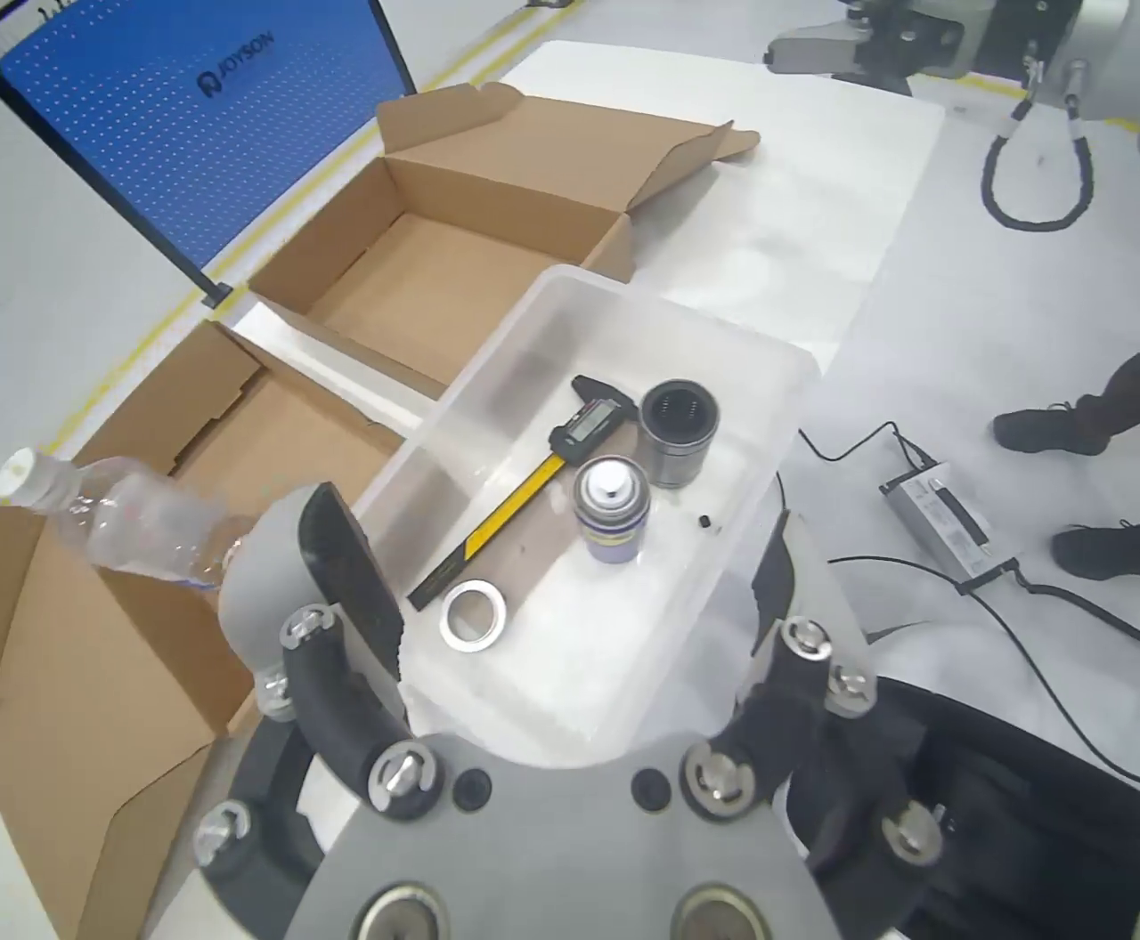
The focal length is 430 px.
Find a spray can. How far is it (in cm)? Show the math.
Location: (611, 488)
Endpoints: (575, 509), (648, 509)
Span in pixels = 648 - 575 = 73 px
True span ≈ 3.9 cm
Depth = focal length × true span / span in pixels = 430 × 3.9 / 73 = 23.0 cm
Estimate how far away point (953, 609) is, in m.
0.874
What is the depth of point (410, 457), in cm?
26.4
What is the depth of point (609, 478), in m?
0.217
